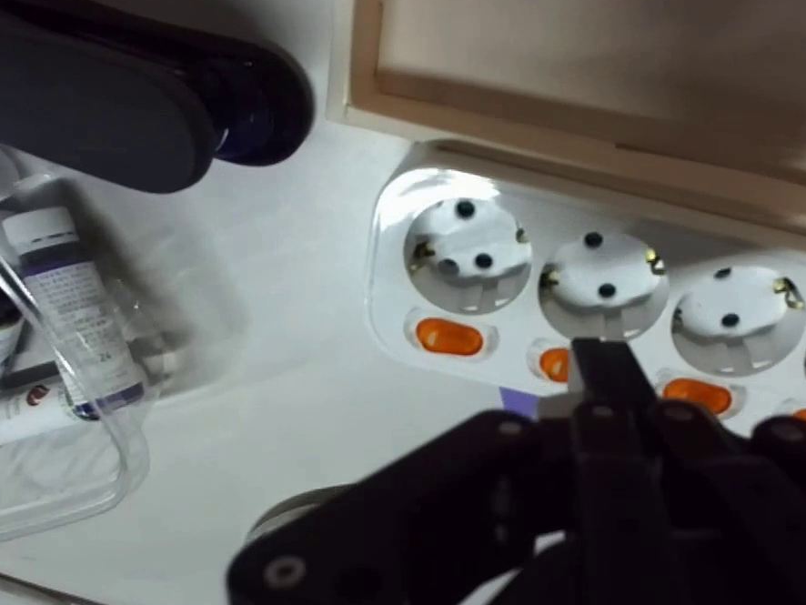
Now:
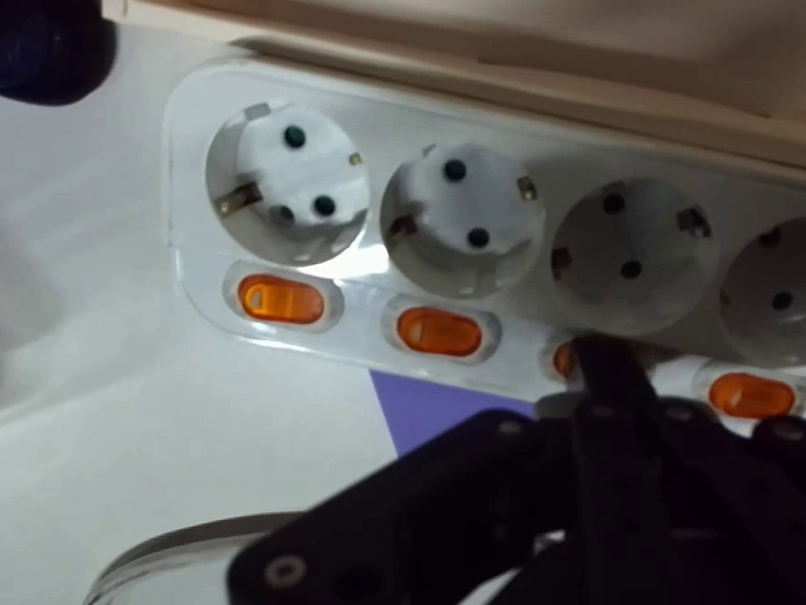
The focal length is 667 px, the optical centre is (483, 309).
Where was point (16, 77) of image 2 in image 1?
[240, 150]
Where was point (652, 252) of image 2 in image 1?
[750, 310]
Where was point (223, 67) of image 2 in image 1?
[427, 170]
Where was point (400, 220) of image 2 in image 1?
[545, 276]
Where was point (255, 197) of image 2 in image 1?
[428, 252]
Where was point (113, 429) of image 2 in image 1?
[281, 409]
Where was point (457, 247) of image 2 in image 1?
[588, 297]
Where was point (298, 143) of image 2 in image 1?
[467, 212]
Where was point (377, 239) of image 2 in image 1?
[533, 298]
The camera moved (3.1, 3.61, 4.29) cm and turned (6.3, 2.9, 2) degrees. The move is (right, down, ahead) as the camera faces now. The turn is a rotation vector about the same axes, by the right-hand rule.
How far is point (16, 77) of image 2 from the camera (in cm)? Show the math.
Same point in image 1: (240, 150)
Lens distortion: small
Corrected for the turn = (240, 150) rotated by (-6.3, -2.9, -2) degrees = (202, 233)
Disparity in x = 202 - 16 = 186 px
Pixels from centre = 202 - 483 = -281 px
Depth = (focal length × move right - pixels from centre × move ahead) / disparity = (667 × 3.1 - (-281) × 4.29) / 186 = (2067.7 - (-1205.49)) / 186 = 3273.19 / 186 = 17.6 cm
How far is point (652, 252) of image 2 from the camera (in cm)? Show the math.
Same point in image 1: (750, 310)
Lens distortion: small
Corrected for the turn = (750, 310) rotated by (-6.3, -2.9, -2) degrees = (714, 374)
Disparity in y = 374 - 252 = 122 px
Pixels from centre = 374 - 309 = 65 px
Depth = (focal length × move down - pixels from centre × move ahead) / disparity = (667 × 3.61 - 65 × 4.29) / 122 = (2407.87 - 278.85) / 122 = 2129.02 / 122 = 17.5 cm
